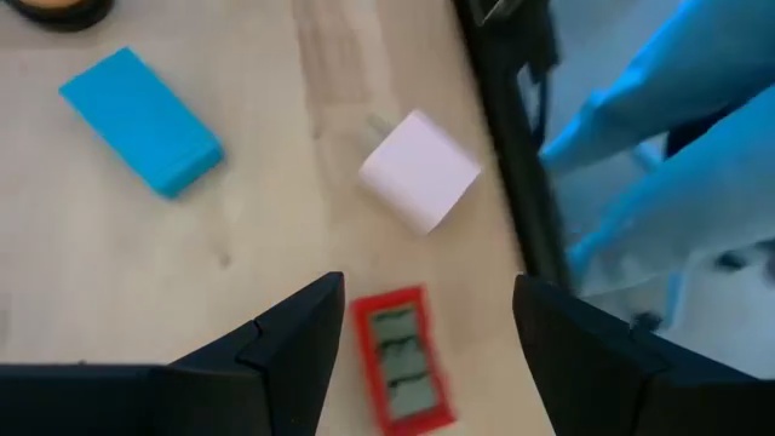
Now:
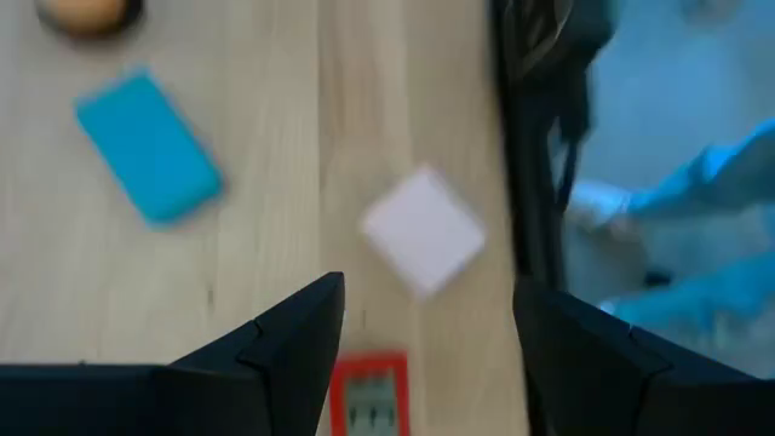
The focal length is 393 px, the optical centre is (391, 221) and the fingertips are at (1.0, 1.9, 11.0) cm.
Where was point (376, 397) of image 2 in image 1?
[401, 327]
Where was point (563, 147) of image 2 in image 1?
[535, 88]
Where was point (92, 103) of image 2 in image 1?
[80, 81]
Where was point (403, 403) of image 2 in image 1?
[426, 335]
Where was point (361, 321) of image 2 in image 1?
[374, 264]
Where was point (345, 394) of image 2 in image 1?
[373, 328]
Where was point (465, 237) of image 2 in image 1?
[461, 174]
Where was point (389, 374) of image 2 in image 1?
[409, 308]
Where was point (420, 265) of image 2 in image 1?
[422, 207]
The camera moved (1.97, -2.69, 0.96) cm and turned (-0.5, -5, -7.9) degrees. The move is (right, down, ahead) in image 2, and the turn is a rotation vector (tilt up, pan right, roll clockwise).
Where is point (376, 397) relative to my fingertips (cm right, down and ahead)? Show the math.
Match in image 1: (401, 327)
Lens distortion: small
With the camera's turn undone = (401, 327) rotated by (0.5, 5, 7.9) degrees = (421, 327)
Shift in y = 327 - 397 = -70 px
Pixels from centre = 327 - 221 = 106 px
Depth = (focal length * move down - pixels from centre * move ahead) / shift = (393 * (-2.69) - 106 * 0.96) / (-70) = (-1057.17 - 101.76) / (-70) = -1158.93 / (-70) = 16.6 cm
Right of the camera = (x - centre x) * depth / focal length = (376 - 391) * 16.6 / 393 = -0.6 cm
Down from the camera = (y - centre y) * depth / focal length = (397 - 221) * 16.6 / 393 = 7.4 cm
From the fingertips = (right, down, depth) - fingertips = (-0.6, 7.4, 16.6) - (1.0, 1.9, 11.0) = (-1.6, 5.5, 5.6) cm
Between the fingers? no
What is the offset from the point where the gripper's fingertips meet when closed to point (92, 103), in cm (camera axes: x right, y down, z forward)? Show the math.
Match in image 1: (80, 81)
Lens distortion: small
With the camera's turn undone = (80, 81) rotated by (0.5, 5, 7.9) degrees = (152, 49)
Shift in x = 152 - 92 = 60 px
Pixels from centre = 152 - 391 = -239 px
Depth = (focal length * move right - pixels from centre * move ahead) / shift = (393 * 1.97 - (-239) * 0.96) / 60 = (774.21 - (-229.44)) / 60 = 1003.65 / 60 = 16.7 cm
Right of the camera: about -12.9 cm
Down from the camera: about -5.1 cm
From the fingertips = (right, down, depth) - fingertips = (-12.9, -5.1, 16.7) - (1.0, 1.9, 11.0) = (-13.9, -7.0, 5.7) cm
Between the fingers? no
